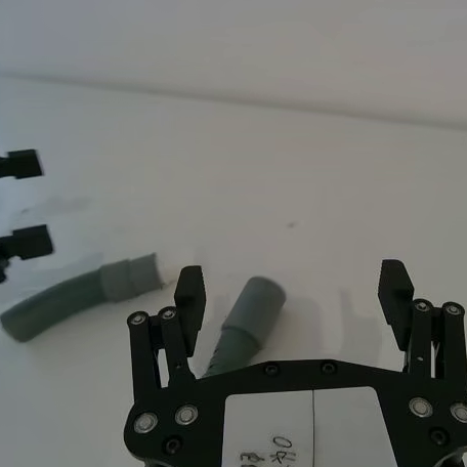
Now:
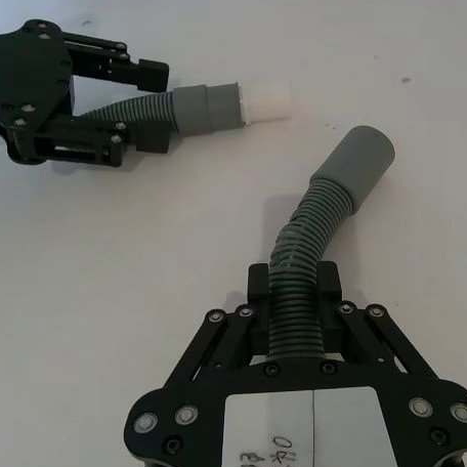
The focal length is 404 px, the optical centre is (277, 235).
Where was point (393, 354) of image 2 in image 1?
on the gripper
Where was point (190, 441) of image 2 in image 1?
on the gripper
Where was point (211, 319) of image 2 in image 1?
on the gripper
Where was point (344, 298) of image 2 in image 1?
hidden
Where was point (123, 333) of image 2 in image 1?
out of view
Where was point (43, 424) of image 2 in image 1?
out of view
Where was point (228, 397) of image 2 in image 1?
on the gripper
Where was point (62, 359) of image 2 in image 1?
out of view
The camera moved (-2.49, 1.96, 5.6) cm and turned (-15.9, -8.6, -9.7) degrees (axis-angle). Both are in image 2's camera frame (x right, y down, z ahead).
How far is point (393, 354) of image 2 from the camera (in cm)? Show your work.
In image 1: it moves with the camera, so can't triangulate
Depth ≈ 13.4 cm
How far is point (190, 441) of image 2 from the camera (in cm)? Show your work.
In image 1: it moves with the camera, so can't triangulate
Depth ≈ 9.7 cm
